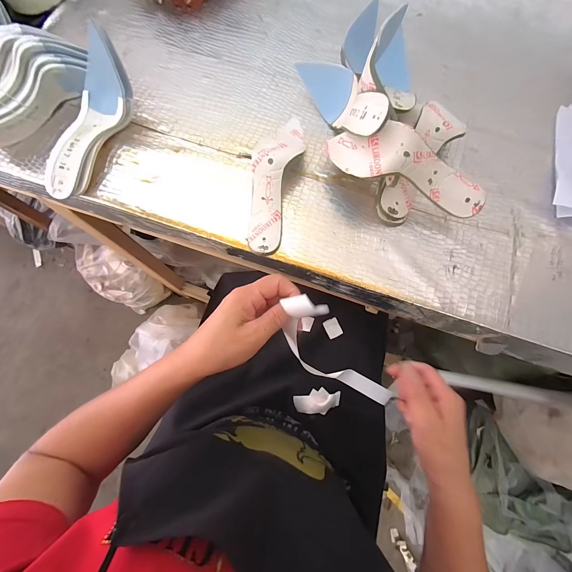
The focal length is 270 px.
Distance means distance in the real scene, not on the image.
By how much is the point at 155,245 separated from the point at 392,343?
95.1cm

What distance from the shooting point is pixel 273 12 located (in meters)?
0.523

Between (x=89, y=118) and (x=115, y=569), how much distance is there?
547 mm

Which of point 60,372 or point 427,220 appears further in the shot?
point 60,372

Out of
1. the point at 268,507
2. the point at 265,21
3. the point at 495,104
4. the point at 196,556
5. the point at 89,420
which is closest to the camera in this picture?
the point at 196,556

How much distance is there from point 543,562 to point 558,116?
1.279 meters

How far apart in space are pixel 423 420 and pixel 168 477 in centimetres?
25.4

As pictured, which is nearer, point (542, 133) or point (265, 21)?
point (542, 133)

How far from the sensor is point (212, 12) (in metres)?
0.528

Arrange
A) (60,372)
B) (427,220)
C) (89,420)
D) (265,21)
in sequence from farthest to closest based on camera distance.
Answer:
(60,372), (265,21), (427,220), (89,420)

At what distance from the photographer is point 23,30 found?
402 millimetres

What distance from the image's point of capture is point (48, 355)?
1.060 m

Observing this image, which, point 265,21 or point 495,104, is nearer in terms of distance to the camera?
point 495,104

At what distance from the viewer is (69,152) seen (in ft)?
1.319

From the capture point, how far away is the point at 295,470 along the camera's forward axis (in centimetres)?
30.3

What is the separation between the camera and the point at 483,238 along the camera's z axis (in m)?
0.394

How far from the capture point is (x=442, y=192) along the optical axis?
36.5 centimetres

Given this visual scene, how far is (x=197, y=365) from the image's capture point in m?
0.253

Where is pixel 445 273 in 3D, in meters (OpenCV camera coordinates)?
(0.221, -0.017, 0.379)

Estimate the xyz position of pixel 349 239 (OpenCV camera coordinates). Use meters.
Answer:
(0.092, -0.067, 0.395)

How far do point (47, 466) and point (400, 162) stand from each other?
50.7cm

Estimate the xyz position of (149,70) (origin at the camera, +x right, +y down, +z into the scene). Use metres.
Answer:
(-0.240, -0.377, 0.478)

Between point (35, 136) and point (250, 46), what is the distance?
1.318 ft
